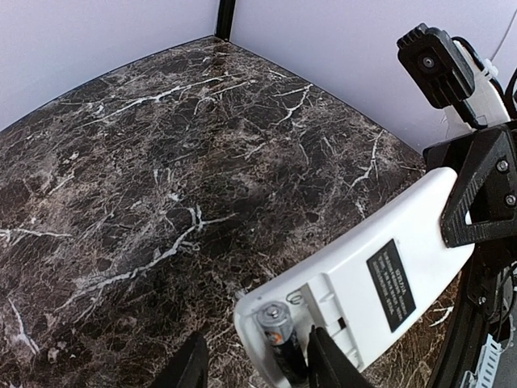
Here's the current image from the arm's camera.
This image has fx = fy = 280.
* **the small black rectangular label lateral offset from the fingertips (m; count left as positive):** -0.049
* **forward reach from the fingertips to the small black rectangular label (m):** 0.015
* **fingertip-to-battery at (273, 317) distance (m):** 0.021
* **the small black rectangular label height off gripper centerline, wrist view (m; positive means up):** 0.023
